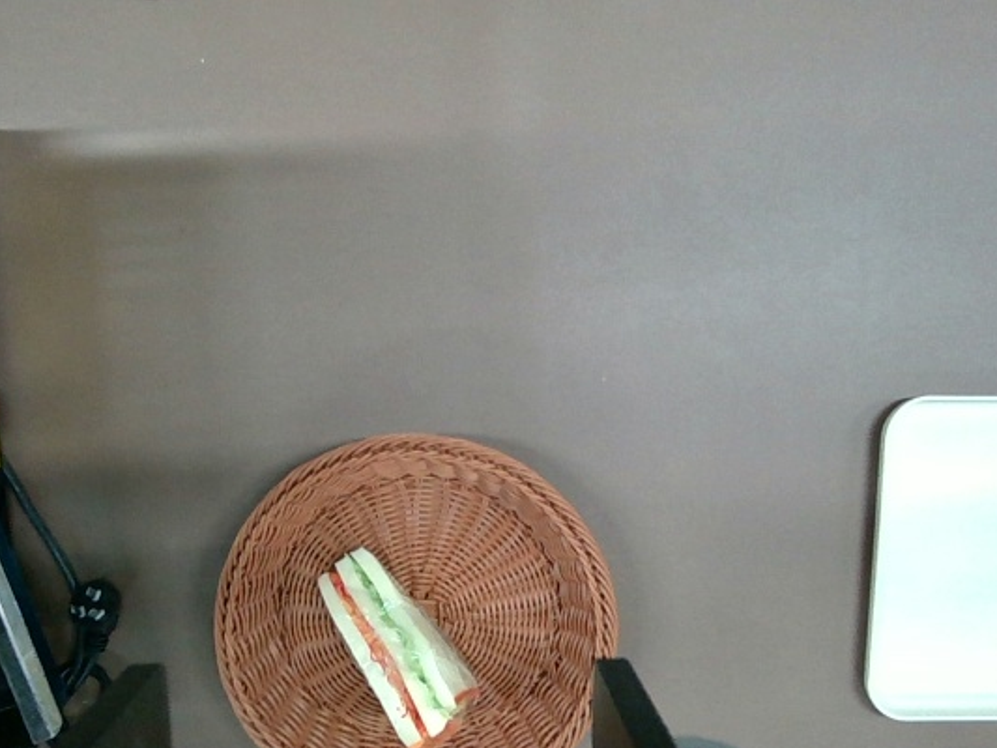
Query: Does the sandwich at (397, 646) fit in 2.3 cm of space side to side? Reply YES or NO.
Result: NO
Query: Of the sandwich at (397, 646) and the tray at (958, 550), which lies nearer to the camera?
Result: The sandwich
